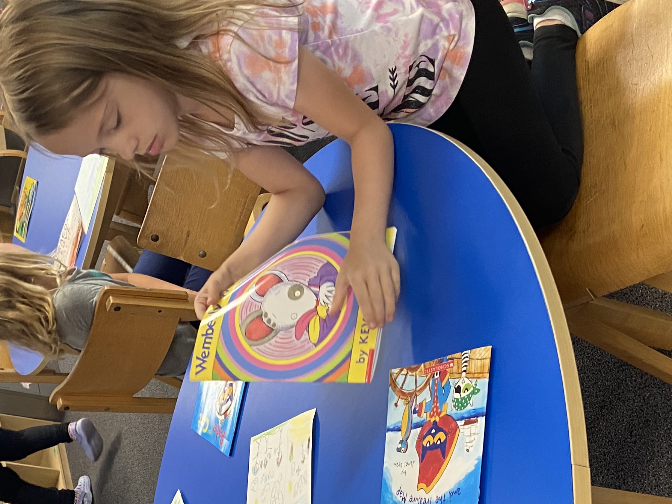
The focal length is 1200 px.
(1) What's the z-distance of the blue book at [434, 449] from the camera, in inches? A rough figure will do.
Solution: ~50 inches
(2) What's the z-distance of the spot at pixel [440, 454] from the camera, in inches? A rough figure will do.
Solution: ~50 inches
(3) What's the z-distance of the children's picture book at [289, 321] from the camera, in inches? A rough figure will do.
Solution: ~61 inches
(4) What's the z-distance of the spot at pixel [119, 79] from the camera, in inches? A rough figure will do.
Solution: ~57 inches
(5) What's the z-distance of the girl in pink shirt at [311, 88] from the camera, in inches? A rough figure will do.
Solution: ~58 inches
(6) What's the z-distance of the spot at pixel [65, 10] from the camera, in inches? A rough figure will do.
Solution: ~57 inches
